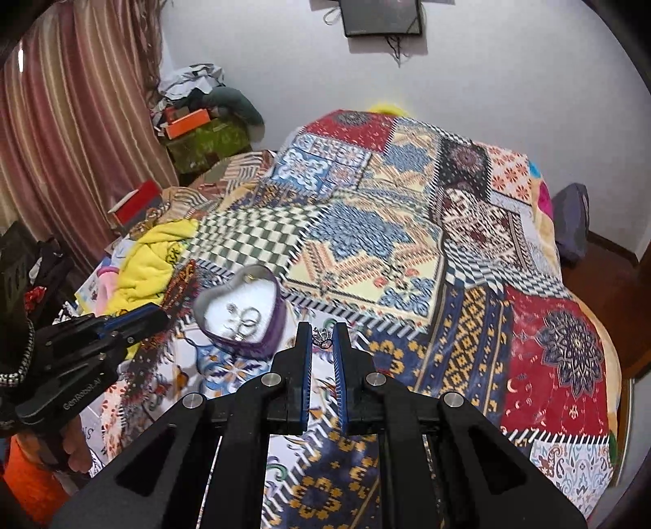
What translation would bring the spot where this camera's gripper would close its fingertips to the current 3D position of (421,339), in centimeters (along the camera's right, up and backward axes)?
(9.7, -3.0, -8.7)

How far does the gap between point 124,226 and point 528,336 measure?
54.95 inches

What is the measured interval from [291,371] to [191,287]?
11.30 inches

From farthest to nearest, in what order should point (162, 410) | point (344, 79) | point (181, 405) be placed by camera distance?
point (344, 79) > point (162, 410) > point (181, 405)

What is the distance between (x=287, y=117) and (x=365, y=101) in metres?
0.547

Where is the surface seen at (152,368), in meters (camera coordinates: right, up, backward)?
(-0.202, -0.121, -0.242)

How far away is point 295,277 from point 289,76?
59.02 inches

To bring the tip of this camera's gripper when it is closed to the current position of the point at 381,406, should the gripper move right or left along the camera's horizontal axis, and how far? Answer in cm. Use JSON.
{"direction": "right", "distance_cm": 1.9}

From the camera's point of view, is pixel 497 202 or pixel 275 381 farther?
pixel 497 202

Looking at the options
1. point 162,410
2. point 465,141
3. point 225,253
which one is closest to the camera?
point 162,410

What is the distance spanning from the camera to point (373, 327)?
0.232 m

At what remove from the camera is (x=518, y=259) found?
1.157 ft

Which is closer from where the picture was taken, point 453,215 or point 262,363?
point 262,363

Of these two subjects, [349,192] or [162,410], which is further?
[349,192]

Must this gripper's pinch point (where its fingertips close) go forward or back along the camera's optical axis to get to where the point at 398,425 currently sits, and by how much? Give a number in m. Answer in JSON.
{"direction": "back", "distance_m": 0.073}

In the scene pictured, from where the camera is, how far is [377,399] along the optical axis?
71 mm

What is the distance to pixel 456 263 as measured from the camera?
0.281 m

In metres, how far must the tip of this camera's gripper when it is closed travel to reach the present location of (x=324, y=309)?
0.132

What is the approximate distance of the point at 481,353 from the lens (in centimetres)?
19.3

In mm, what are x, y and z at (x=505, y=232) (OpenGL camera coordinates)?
(398, 78, -418)

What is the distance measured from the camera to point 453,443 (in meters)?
0.048

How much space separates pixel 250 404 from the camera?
66 millimetres

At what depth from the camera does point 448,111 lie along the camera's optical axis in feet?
3.288

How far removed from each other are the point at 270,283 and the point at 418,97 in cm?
132.9

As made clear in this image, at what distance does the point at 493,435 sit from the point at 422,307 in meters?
0.188

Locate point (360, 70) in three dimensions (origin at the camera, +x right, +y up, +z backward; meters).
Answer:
(0.233, 1.078, -1.031)

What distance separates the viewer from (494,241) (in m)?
0.404
